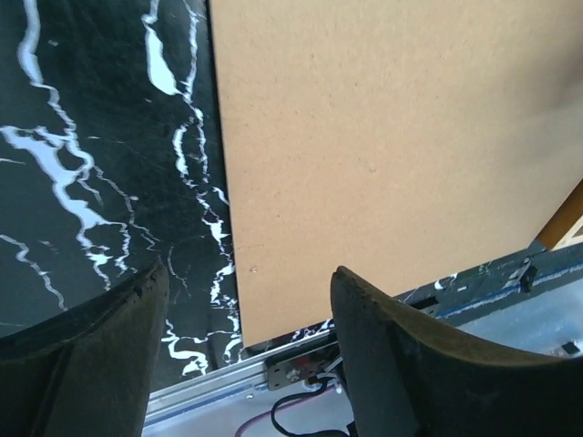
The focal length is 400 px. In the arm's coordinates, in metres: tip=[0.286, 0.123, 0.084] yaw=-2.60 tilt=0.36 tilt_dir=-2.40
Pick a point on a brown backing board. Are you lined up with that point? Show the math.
Brown backing board: at (421, 114)
Where the gripper would land: (203, 168)
Error right in the image ~ 0.121 m
Error up in the image ~ 0.008 m
Image right, in the arm's axes = (cos(yaw), sin(yaw)) = (cos(-2.60), sin(-2.60)) = (-0.857, -0.516)
Image up, in the arm's axes = (-sin(yaw), cos(yaw)) = (0.516, -0.857)
Move = error right * image right + error up * image up = 0.121 * (-0.857, -0.516) + 0.008 * (0.516, -0.857) = (-0.100, -0.069) m
New position = tip + move = (0.286, 0.123) + (-0.100, -0.069) = (0.186, 0.054) m
Distance to move = sqrt((-0.100)**2 + (-0.069)**2) = 0.121 m
Lined up (within 0.02 m)? 0.121 >= 0.02, so no
